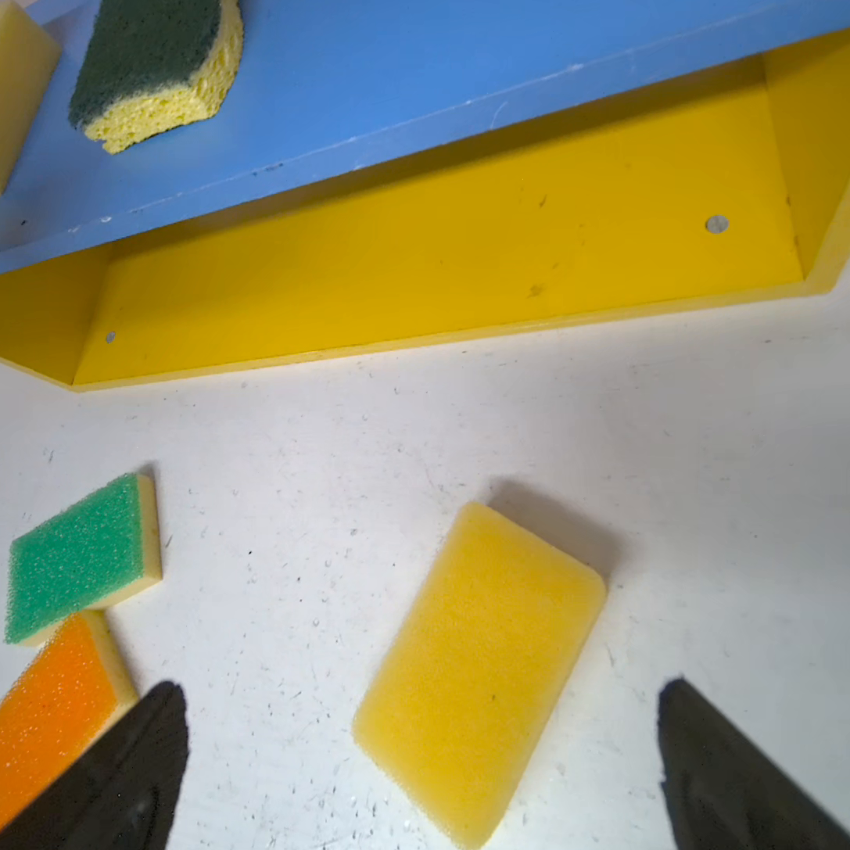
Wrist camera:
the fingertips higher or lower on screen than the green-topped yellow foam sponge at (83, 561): lower
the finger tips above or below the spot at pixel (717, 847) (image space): above
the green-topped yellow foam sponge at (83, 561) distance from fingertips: 33.1 centimeters
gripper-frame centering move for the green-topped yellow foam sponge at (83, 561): left: 21.5 centimeters, down: 15.0 centimeters
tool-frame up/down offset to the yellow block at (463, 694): down: 11.2 centimeters
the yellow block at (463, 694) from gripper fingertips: 14.1 centimeters
